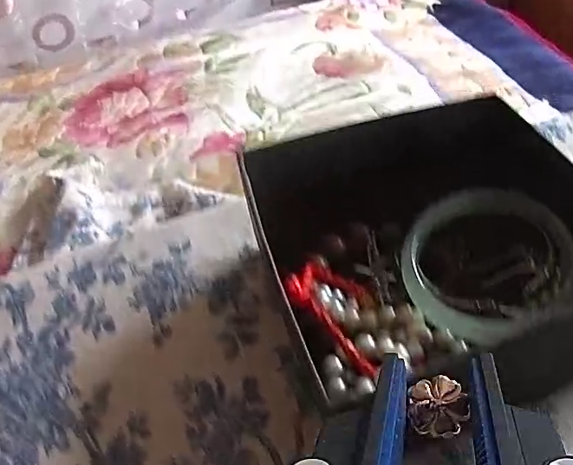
Is it pixel x=380, y=148 or pixel x=282, y=463 that's farther from the camera? Answer: pixel x=380, y=148
At what distance from the camera does pixel x=212, y=197 appear? Answer in cm. Answer: 69.3
I'd like the distance from the camera to pixel x=448, y=284. Answer in cm. Answer: 20.6
Where along the depth axis is pixel x=439, y=99, counting from the camera? Answer in cm. Answer: 89.1
Figure out whether pixel x=146, y=141 or pixel x=521, y=416 is nearer the camera. Answer: pixel x=521, y=416
How long would a straight line from pixel x=448, y=284 to pixel x=146, y=141 be? Answer in cm. Answer: 80.5
